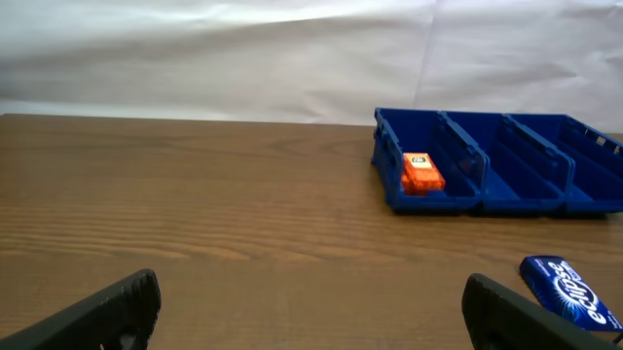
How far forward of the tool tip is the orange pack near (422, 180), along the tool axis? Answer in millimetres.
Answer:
273 mm
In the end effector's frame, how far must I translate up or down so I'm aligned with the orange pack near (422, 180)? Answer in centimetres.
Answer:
9.9 cm down
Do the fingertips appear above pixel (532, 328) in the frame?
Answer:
yes
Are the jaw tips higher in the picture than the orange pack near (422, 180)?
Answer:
no
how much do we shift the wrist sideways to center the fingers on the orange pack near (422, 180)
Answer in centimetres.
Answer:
12.4 cm to the right
